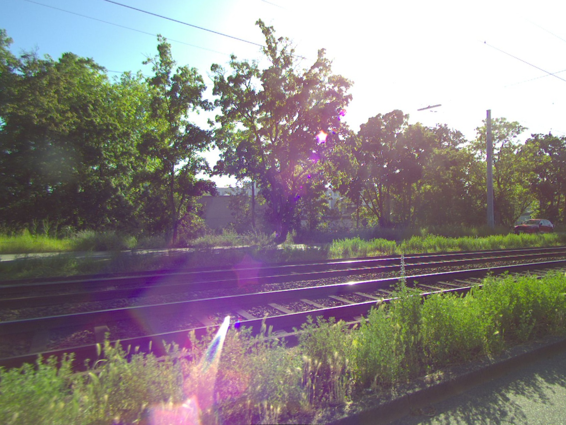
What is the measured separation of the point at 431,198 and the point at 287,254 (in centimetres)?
2670

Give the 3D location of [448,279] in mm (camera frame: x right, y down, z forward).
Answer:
(3993, 1564, 8372)

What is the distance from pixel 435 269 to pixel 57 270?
9512mm

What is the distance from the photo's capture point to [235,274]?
360 inches

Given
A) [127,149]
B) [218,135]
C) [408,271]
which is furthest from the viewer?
[127,149]

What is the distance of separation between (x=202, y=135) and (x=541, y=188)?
5228cm

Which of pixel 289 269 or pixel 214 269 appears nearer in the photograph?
pixel 214 269

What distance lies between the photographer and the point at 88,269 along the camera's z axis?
845 centimetres

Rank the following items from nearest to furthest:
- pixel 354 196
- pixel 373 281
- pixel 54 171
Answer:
pixel 373 281 → pixel 54 171 → pixel 354 196

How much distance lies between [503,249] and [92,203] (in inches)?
898

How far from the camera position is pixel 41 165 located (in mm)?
20226

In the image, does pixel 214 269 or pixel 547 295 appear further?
pixel 214 269

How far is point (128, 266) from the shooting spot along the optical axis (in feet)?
29.2

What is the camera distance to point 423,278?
8.57 m

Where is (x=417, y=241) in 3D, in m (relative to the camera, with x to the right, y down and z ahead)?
(5.83, 1.18, 15.04)

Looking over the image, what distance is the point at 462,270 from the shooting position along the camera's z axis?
944 cm

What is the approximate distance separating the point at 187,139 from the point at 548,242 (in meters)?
20.4

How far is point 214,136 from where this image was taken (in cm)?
1664

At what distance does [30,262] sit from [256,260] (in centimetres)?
566

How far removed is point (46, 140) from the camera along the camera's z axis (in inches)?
814

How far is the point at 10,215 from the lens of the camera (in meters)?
19.5

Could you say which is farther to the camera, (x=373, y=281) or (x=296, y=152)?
(x=296, y=152)

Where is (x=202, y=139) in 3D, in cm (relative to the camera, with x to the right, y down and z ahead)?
(-385, -339, 1679)
